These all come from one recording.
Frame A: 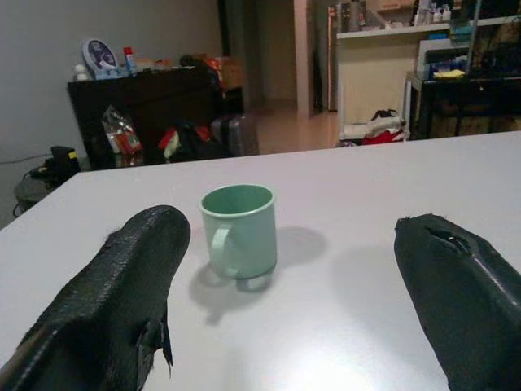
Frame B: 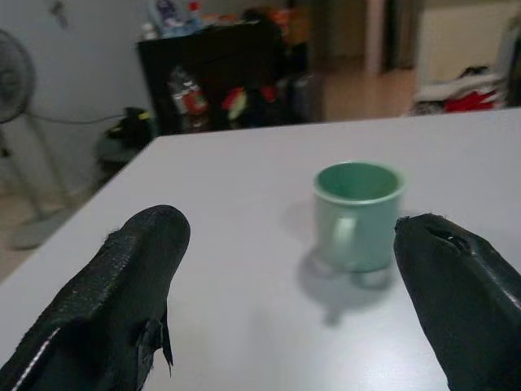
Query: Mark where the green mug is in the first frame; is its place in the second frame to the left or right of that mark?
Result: Right.
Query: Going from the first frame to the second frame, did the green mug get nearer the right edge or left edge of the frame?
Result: Right edge.
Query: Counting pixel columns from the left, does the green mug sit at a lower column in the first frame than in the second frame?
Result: Yes.
